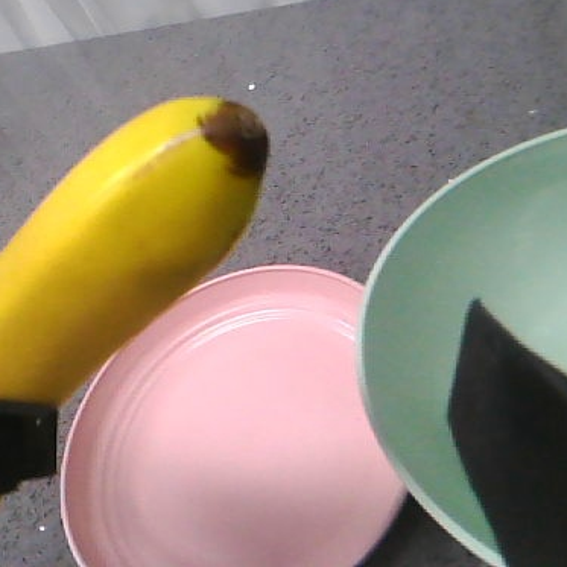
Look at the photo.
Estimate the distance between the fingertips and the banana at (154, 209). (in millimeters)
42 mm
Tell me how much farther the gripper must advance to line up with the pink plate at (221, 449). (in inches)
9 in
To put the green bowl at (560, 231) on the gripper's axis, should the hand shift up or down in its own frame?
down
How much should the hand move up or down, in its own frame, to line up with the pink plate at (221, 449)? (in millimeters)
down by 199 mm
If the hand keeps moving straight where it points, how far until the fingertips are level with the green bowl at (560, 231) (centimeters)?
21 cm
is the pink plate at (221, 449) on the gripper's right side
yes
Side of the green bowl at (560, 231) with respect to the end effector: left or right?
right
